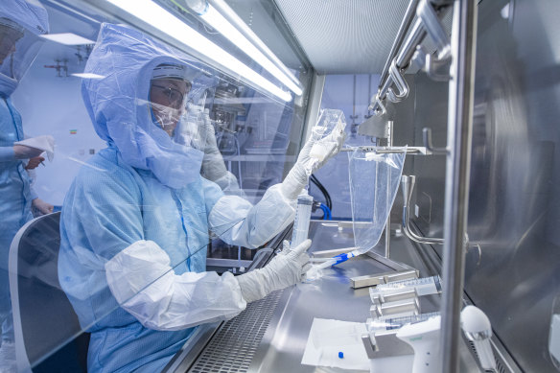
(1) Please give distance of the white sleeve at x=170, y=290 from the syringe at x=408, y=286.
(A) 0.288 metres
(B) 0.086 metres
(C) 0.529 metres
(D) 0.157 metres
Solution: (C)
